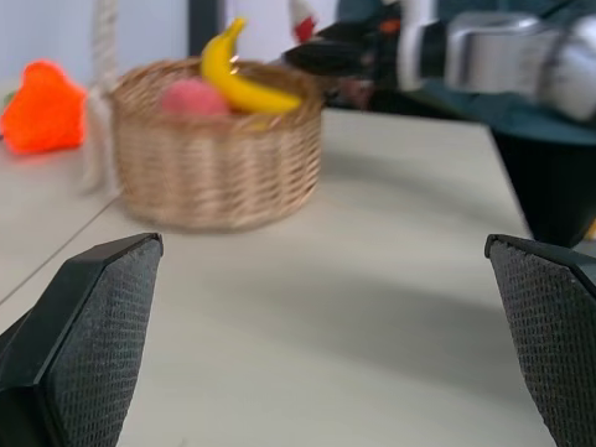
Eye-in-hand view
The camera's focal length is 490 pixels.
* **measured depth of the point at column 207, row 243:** 15.9 in.
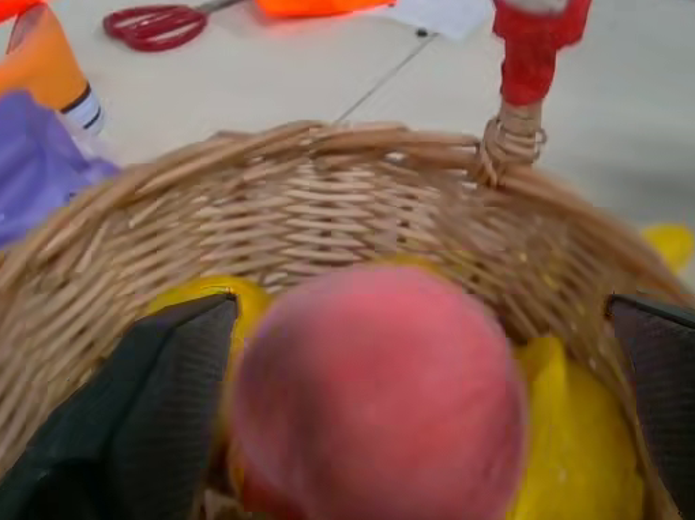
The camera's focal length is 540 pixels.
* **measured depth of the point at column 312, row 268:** 9.2 in.
